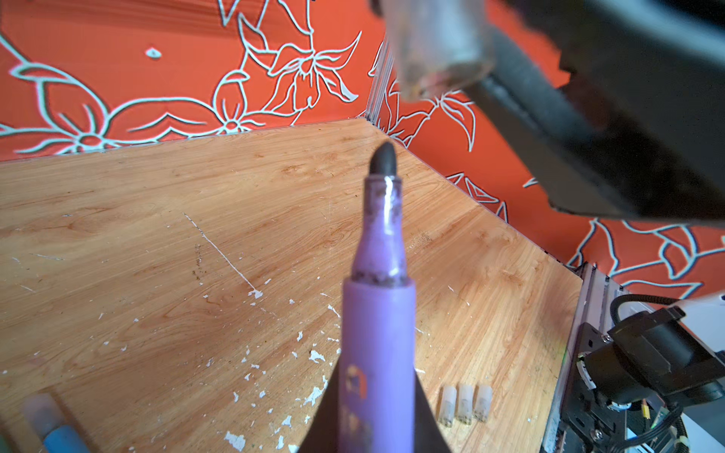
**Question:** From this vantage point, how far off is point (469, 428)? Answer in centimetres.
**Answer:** 28.8

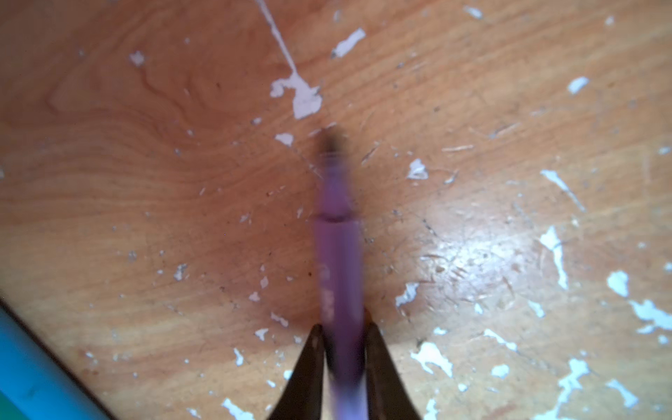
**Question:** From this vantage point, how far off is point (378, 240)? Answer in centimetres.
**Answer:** 8.7

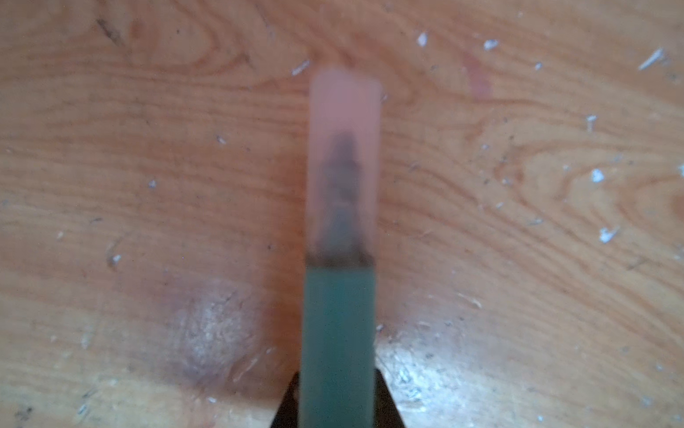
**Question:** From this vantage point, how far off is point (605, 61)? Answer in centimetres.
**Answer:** 8.6

